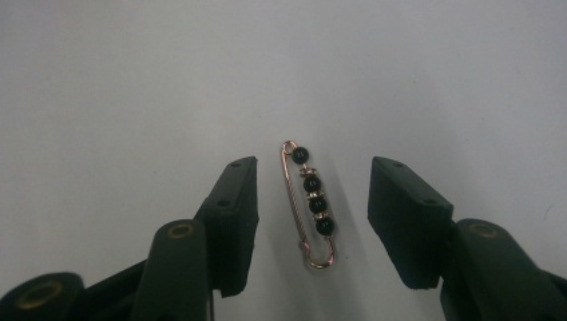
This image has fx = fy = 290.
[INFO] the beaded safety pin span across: 1.4 centimeters
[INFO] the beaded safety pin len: 5.5 centimeters
